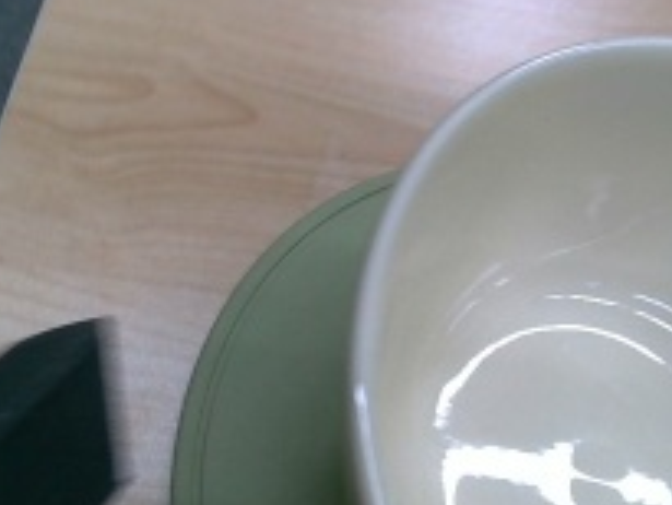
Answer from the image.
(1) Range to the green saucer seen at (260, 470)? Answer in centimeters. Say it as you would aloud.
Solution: Thirteen centimetres
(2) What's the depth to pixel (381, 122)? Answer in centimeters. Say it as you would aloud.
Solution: Eighteen centimetres
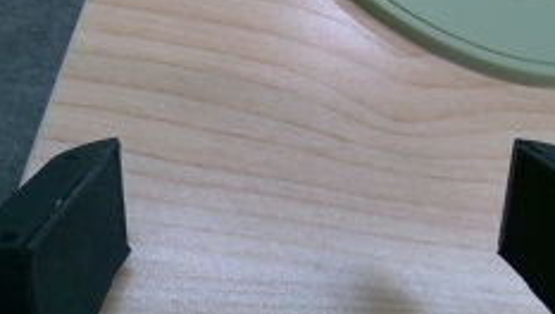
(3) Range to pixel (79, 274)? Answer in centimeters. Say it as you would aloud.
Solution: Seven centimetres
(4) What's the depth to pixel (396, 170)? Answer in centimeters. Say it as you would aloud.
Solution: Thirteen centimetres
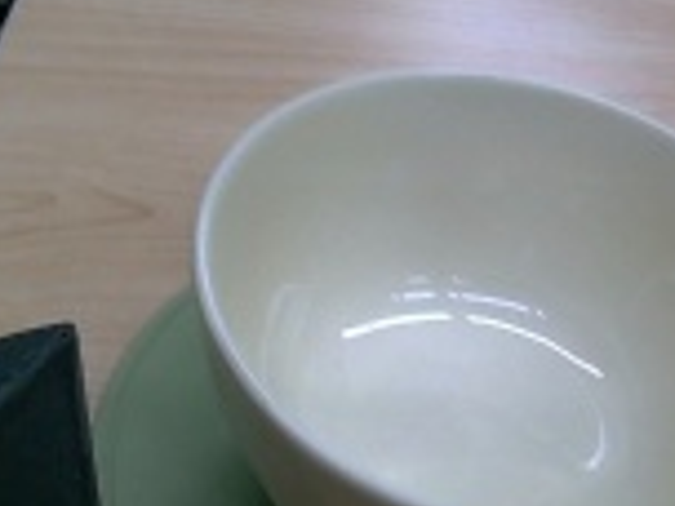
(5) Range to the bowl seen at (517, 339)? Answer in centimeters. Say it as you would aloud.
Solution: Twenty-four centimetres
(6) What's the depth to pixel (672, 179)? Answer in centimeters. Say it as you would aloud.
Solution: Twenty-one centimetres
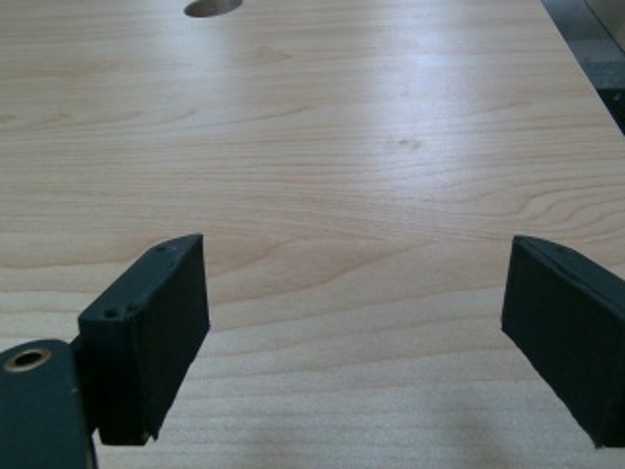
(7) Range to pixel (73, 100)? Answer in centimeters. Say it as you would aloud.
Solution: Twenty-seven centimetres
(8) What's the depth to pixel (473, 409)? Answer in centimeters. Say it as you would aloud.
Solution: Twelve centimetres
